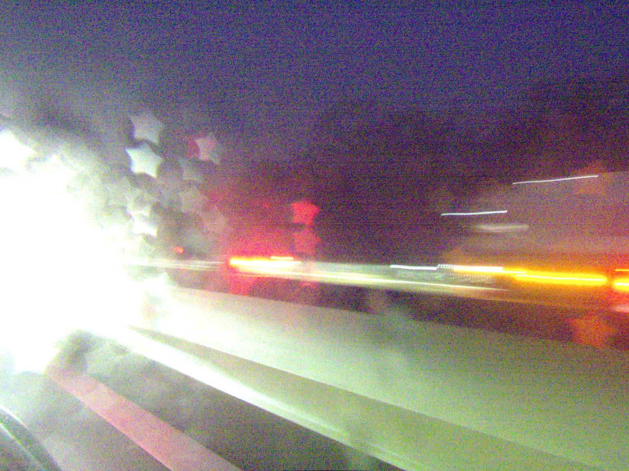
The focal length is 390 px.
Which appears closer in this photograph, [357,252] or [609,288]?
[609,288]

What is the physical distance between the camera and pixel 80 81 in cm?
113

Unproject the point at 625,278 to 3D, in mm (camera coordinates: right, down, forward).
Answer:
(9318, 1272, 11459)

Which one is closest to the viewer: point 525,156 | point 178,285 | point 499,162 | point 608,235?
point 178,285

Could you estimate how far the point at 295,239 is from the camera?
51486mm

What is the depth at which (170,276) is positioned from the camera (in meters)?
9.67

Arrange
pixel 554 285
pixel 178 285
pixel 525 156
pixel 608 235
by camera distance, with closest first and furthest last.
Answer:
1. pixel 178 285
2. pixel 608 235
3. pixel 554 285
4. pixel 525 156

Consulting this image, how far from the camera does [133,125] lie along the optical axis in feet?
5.52

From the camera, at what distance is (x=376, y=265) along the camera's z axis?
3738 cm

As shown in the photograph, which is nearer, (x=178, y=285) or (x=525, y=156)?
(x=178, y=285)

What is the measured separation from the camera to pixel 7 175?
13.6 ft

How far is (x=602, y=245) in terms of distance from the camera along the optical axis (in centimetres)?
1192

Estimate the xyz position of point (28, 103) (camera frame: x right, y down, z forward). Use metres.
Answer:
(-0.83, -0.37, 1.16)

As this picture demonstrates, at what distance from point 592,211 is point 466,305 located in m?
5.35

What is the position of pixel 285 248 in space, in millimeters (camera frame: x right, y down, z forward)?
(-3670, 1619, 50203)

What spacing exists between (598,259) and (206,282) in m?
11.7

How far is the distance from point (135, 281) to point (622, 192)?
47.4ft

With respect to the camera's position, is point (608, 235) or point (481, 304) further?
point (608, 235)

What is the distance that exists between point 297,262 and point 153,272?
7.35 meters

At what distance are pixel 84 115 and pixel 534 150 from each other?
3654cm

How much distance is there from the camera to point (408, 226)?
48.5 meters

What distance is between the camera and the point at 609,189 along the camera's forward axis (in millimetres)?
12050

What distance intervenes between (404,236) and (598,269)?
109 ft
